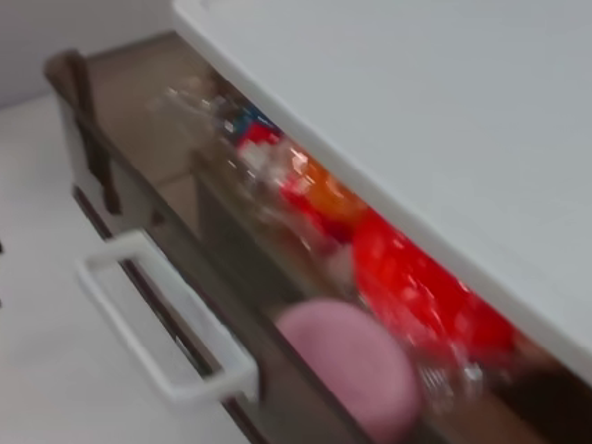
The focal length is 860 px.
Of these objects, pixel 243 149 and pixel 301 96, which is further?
pixel 243 149

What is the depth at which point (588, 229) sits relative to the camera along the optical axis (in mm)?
325

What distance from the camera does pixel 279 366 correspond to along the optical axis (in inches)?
12.75

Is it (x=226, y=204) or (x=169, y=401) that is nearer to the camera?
(x=169, y=401)

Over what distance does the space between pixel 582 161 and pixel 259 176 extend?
162 mm

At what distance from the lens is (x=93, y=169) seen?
1.421ft

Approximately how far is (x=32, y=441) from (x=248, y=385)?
0.303 meters

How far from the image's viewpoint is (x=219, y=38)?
1.405ft

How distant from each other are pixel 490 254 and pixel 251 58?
0.161m

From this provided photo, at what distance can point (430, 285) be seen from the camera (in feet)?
1.241

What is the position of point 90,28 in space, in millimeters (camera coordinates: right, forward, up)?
(-219, 913, 207)

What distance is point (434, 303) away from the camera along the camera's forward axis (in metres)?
0.375

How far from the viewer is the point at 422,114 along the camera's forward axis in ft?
1.248

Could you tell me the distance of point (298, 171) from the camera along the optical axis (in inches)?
17.21

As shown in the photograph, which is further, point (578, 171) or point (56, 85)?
point (56, 85)

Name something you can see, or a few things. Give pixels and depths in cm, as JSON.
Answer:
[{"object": "pink peach", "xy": [355, 369], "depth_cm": 34.8}]

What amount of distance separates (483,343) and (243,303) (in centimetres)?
10.3

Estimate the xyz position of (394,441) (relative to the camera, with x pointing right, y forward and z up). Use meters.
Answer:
(0.039, 0.346, -0.088)
